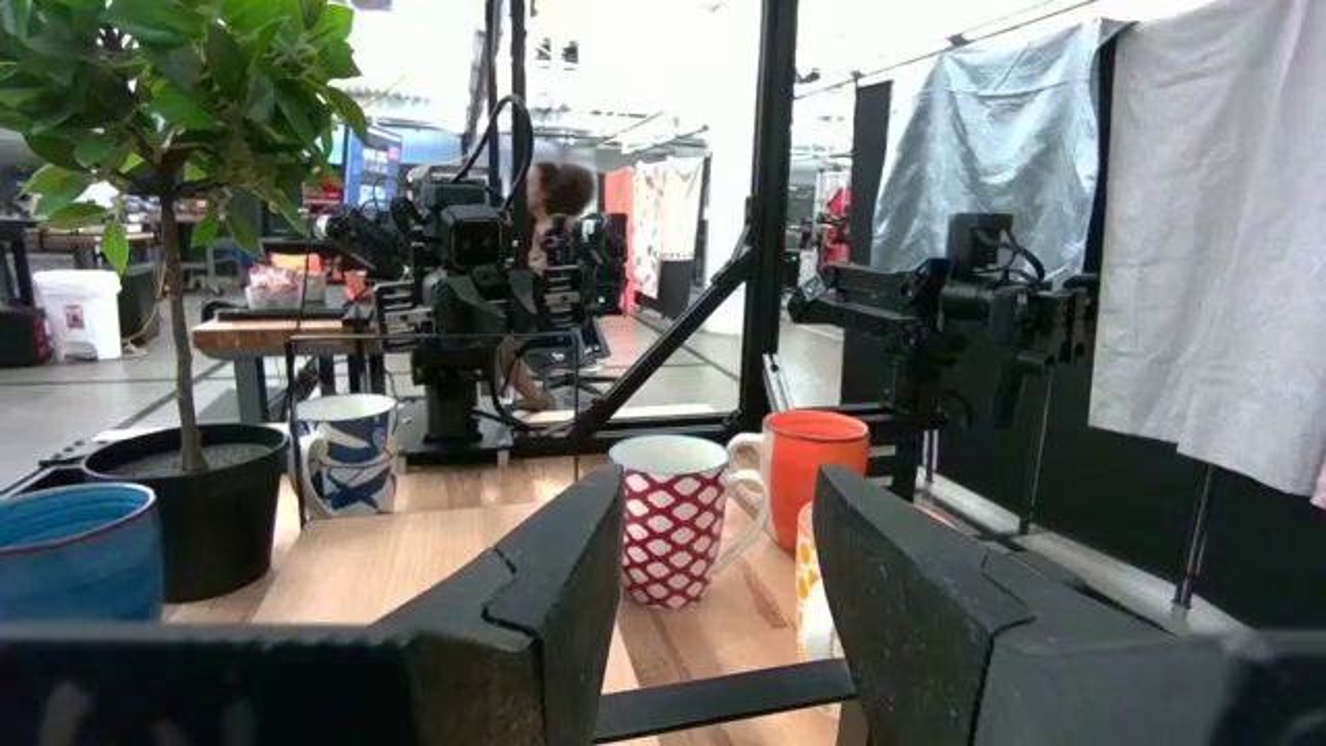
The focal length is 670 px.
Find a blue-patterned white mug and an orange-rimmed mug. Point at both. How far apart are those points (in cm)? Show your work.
Blue-patterned white mug: pixel (347, 423), depth ≈ 53.8 cm
Orange-rimmed mug: pixel (809, 438), depth ≈ 52.7 cm
Gap across the image ≈ 36.9 cm
Depth gap = 53.8 − 52.7 = 1.1 cm
Straight-line distance = √(gap across the image² + depth gap²) = √(36.9² + 1.1²) = 36.9 cm
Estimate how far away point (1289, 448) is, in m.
1.733
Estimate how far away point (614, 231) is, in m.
1.723
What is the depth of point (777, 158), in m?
0.782
